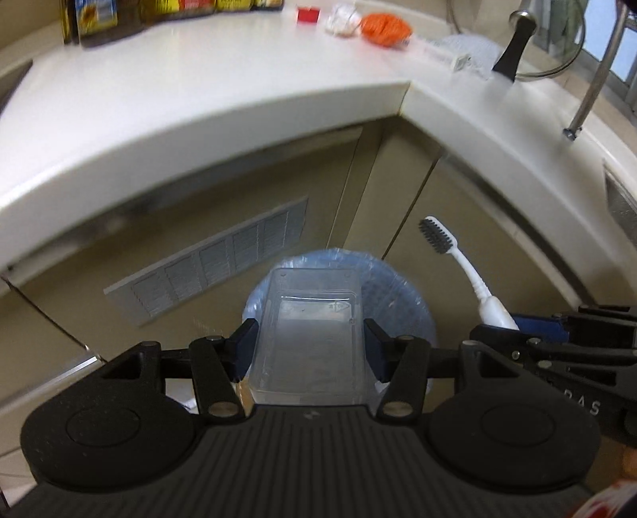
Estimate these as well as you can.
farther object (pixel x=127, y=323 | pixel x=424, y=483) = pixel x=127, y=323
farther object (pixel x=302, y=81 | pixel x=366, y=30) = pixel x=366, y=30
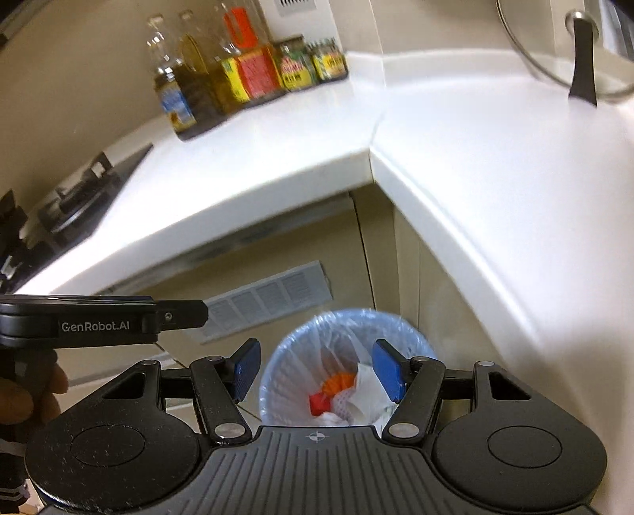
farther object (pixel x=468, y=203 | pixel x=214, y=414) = pixel x=468, y=203
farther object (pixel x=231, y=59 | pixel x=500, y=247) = pixel x=231, y=59
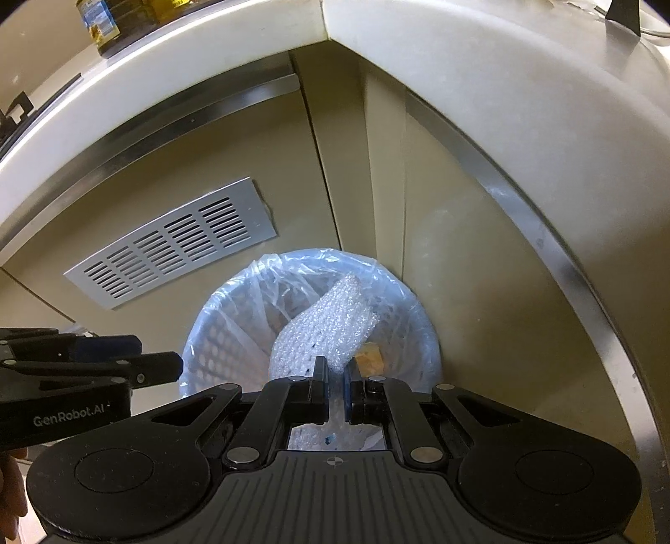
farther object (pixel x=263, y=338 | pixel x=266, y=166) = pixel x=263, y=338
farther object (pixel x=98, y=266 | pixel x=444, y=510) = pixel x=98, y=266
